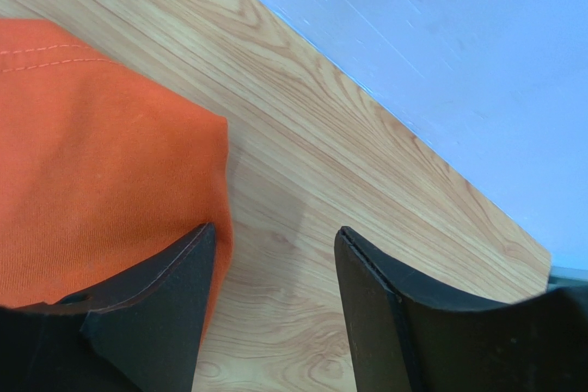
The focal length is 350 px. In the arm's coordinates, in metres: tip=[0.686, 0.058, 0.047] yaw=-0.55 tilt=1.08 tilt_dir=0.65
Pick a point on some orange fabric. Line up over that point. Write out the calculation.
Orange fabric: pixel (79, 155)
Going straight down, the gripper lands at: (250, 234)
Gap right in the image ≈ -0.073 m
Gap up in the image ≈ 0.031 m
Image right, in the arm's axes = (cos(yaw), sin(yaw)) = (cos(-0.55), sin(-0.55)) = (0.853, -0.523)
Image up, in the arm's axes = (-sin(yaw), cos(yaw)) = (0.523, 0.853)
Move = gap right × image right + gap up × image up = -0.073 × (0.853, -0.523) + 0.031 × (0.523, 0.853) = (-0.046, 0.065) m
Goal = tip + move = (0.686, 0.058) + (-0.046, 0.065) = (0.640, 0.123) m
Distance to move = √((-0.046)² + 0.065²) = 0.080 m
Lined up before the move (within 0.02 m)? 0.080 ≥ 0.02, so no
